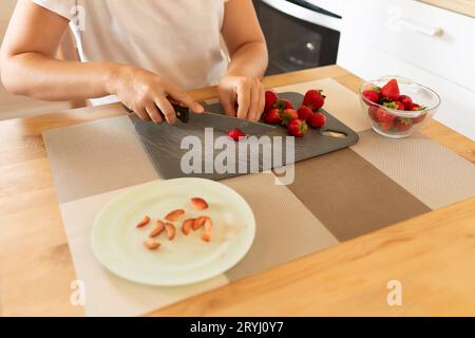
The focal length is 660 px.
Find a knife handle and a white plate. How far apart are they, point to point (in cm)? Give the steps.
Knife handle: pixel (177, 109), depth ≈ 105.1 cm
White plate: pixel (183, 248), depth ≈ 83.8 cm
Offset in the image plane ≈ 19.8 cm
Depth offset = 105.1 - 83.8 = 21.3 cm
Distance = sqrt(offset in the image plane^2 + depth offset^2) = sqrt(19.8^2 + 21.3^2) = 29.1 cm
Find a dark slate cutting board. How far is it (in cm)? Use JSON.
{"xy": [173, 137], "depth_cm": 104.6}
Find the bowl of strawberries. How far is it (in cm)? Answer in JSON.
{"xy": [397, 106], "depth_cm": 105.4}
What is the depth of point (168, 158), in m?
0.996
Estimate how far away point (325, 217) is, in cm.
89.3
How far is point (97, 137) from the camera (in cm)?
104.4
